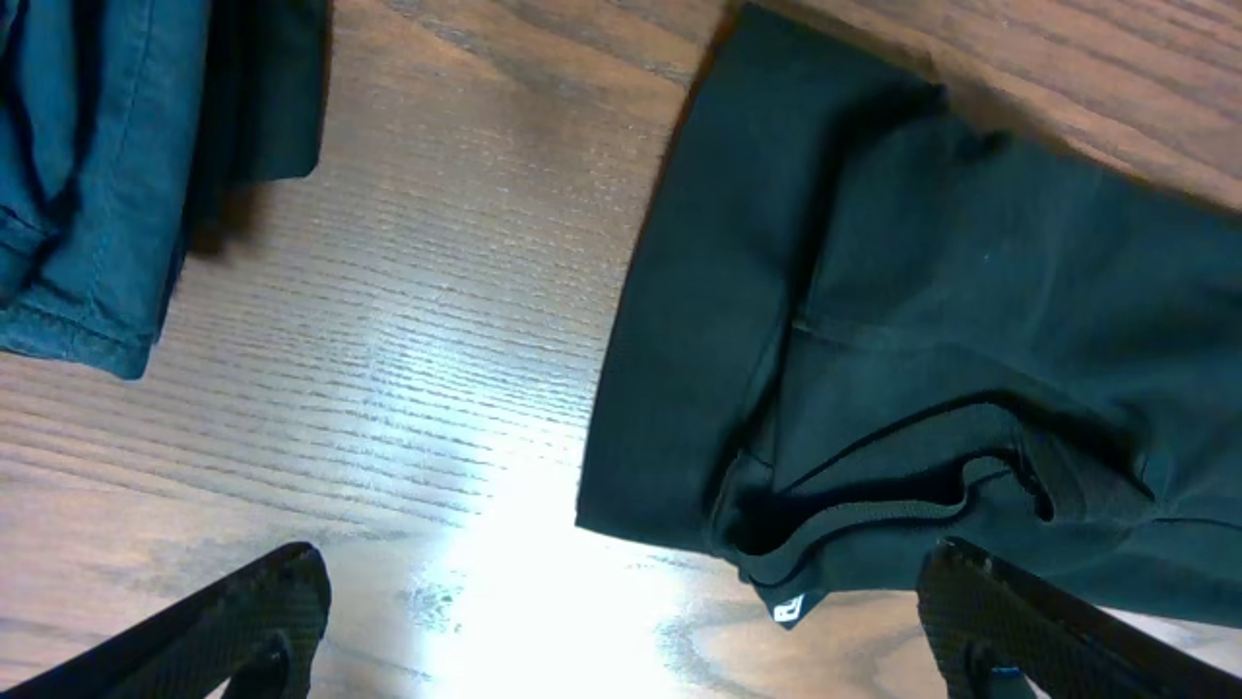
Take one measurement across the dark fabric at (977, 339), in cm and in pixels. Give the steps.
Physical size ≈ 19.0 cm
Endpoints: (867, 587), (1059, 157)
Size in pixels = √((1059 - 867)² + (587 - 157)²) = 471 px
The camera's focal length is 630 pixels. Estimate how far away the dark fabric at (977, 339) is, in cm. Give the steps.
Distance from the camera = focal length · physical size / size in pixels = 630 · 19.0 / 471 = 25.4 cm
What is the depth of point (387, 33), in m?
0.21
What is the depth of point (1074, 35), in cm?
23.5
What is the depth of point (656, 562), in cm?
28.0
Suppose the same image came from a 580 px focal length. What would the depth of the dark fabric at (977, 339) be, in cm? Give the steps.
Distance from the camera = focal length · physical size / size in pixels = 580 · 19.0 / 471 = 23.4 cm
